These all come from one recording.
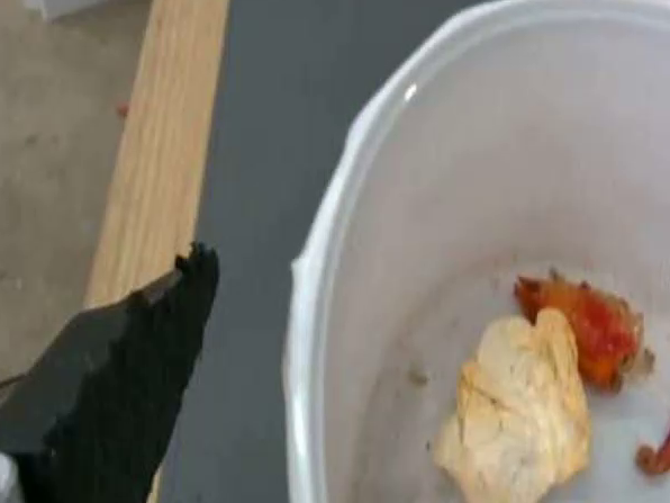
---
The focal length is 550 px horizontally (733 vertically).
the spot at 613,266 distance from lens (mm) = 226
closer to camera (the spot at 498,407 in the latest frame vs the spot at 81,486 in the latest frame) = spot at 81,486 in the latest frame
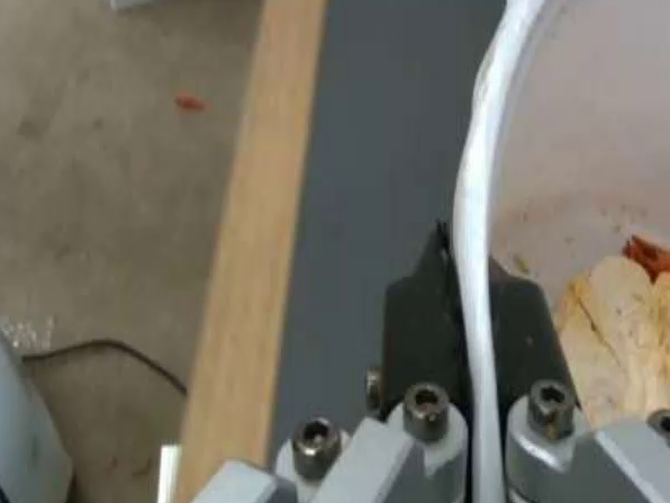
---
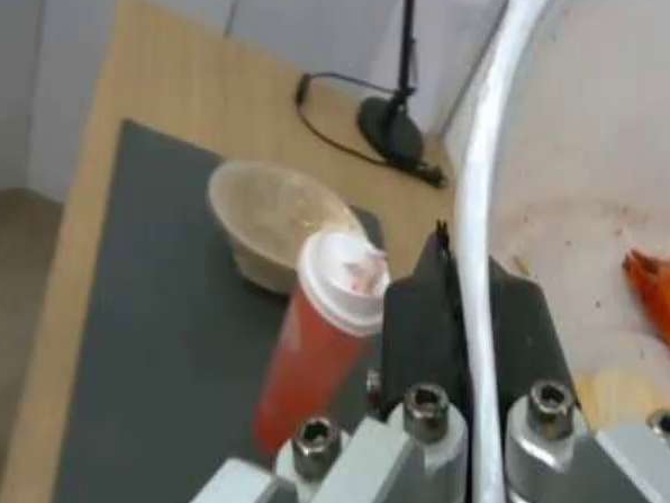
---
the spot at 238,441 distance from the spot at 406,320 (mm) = 494
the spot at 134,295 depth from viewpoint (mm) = 626
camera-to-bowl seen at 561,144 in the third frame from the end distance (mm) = 202
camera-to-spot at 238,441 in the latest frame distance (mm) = 571
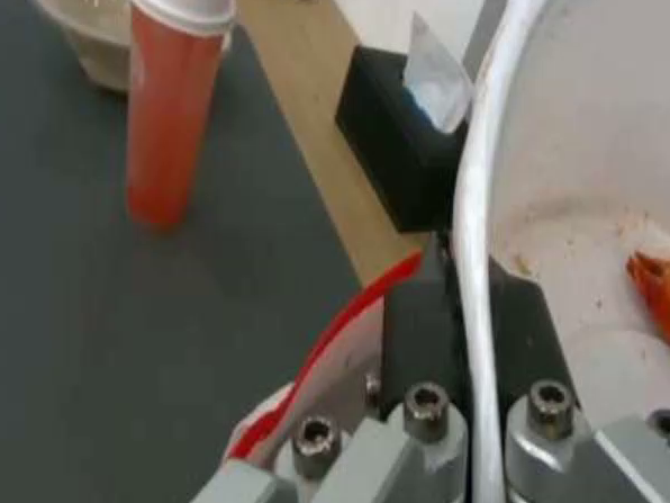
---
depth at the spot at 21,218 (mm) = 531
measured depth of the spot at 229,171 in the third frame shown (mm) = 702
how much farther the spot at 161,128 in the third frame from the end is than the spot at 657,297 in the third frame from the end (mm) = 1026
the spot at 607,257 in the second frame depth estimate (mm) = 199
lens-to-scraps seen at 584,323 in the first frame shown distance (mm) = 207
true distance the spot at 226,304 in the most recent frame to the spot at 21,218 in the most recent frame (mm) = 188
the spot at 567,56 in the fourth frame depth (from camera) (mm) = 171
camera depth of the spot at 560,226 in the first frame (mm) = 224
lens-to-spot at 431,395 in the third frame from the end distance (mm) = 89
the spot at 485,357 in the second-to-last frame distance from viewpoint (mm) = 96
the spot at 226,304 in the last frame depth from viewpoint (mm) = 543
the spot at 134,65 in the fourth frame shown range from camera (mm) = 497
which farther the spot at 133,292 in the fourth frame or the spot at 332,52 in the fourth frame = spot at 332,52 in the fourth frame
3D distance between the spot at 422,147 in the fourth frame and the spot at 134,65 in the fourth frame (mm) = 333
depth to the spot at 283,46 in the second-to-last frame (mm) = 1479
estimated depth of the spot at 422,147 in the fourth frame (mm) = 675
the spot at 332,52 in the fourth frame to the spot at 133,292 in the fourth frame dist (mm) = 565
